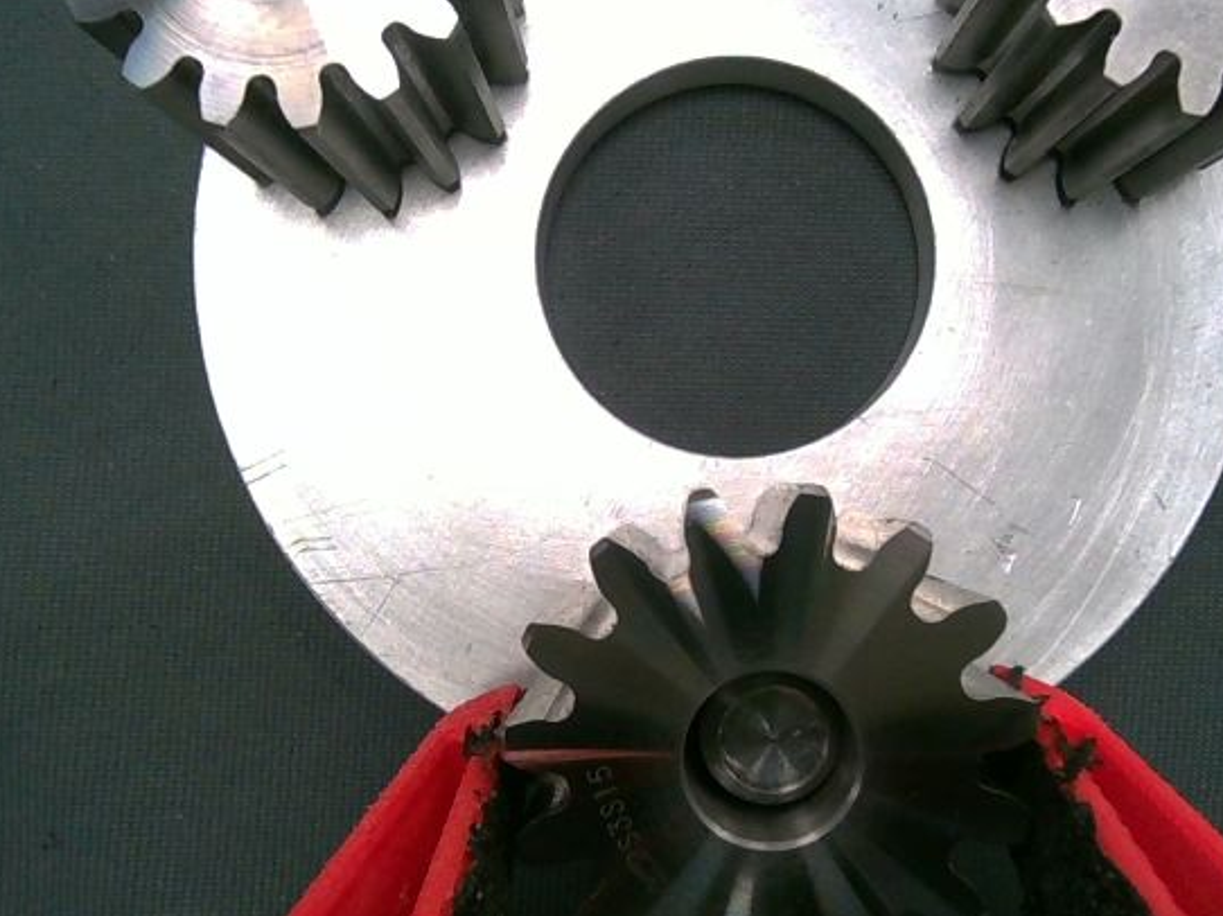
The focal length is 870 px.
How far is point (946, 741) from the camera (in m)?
0.078
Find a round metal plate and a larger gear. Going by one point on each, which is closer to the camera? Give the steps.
Round metal plate: pixel (436, 474), depth: about 11.0 cm
Larger gear: pixel (768, 747), depth: about 8.1 cm
Comparison: 8.1 < 11.0
Answer: larger gear
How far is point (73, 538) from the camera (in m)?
0.116
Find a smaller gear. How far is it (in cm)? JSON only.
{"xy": [326, 71], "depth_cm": 8.3}
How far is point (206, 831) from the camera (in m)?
0.117
